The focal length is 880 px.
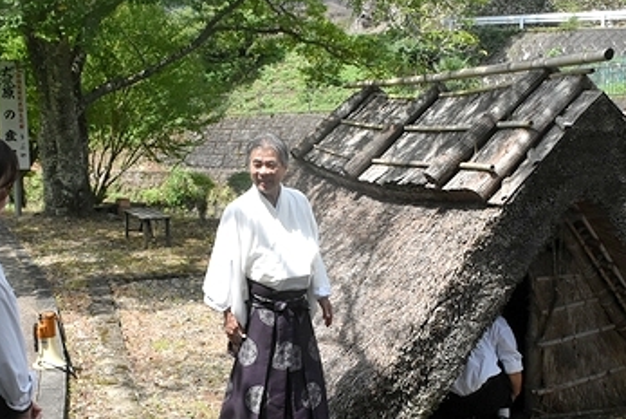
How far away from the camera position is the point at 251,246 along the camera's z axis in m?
4.66

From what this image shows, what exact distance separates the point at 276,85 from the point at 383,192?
23098mm

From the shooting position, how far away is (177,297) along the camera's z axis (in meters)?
9.37

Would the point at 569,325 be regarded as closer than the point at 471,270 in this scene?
No

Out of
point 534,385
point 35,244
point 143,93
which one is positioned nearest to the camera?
point 534,385

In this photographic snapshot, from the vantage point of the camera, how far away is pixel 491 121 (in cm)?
555

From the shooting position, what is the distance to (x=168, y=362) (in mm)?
7071

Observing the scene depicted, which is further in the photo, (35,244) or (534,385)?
(35,244)

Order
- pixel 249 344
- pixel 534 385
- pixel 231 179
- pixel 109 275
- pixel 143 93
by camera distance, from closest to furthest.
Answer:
1. pixel 249 344
2. pixel 534 385
3. pixel 109 275
4. pixel 143 93
5. pixel 231 179

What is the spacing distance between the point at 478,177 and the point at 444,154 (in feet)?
1.46

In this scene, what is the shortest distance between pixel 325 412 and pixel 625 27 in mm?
23729

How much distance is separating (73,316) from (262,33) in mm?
6607

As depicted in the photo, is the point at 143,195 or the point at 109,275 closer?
the point at 109,275

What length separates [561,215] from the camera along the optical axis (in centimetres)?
533

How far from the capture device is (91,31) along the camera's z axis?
417 inches

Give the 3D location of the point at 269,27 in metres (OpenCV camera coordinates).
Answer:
(-0.66, -2.73, 13.47)

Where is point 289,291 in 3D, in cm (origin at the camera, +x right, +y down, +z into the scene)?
(-13, 44, 470)

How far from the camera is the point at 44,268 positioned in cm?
1079

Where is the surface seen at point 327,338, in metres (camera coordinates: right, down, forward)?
(0.09, 0.83, 5.68)

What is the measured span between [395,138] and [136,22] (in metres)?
9.04

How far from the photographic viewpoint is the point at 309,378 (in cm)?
476

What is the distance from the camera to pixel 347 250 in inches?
242

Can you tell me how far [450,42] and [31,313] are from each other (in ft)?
21.9
